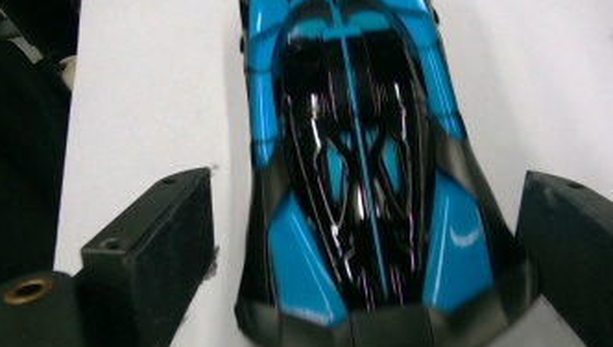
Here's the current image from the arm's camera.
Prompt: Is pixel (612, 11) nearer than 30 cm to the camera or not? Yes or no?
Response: Yes

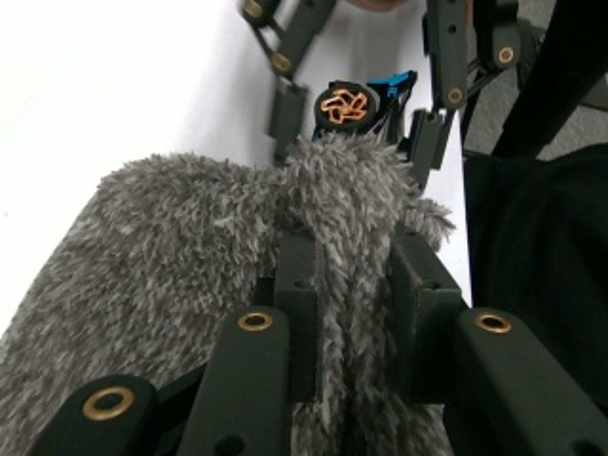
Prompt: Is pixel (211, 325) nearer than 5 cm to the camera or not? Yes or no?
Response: No

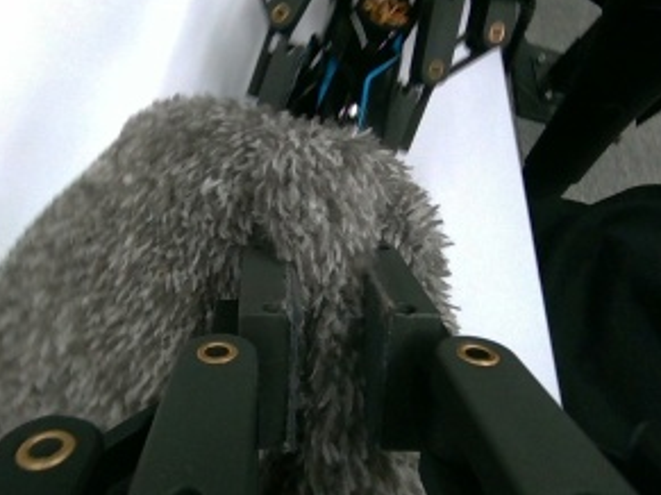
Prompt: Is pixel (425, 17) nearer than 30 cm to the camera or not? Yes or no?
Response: Yes

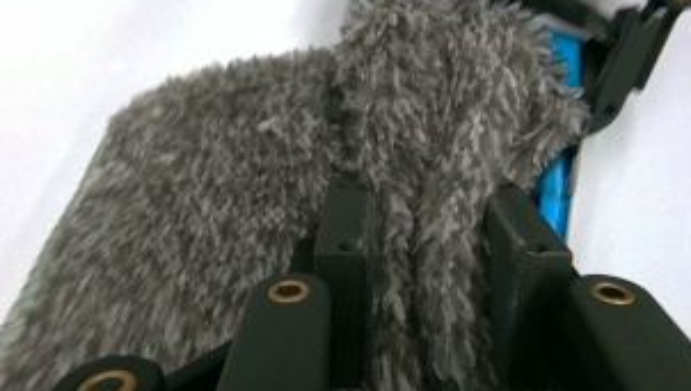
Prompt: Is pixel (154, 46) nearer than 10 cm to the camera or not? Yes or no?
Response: No

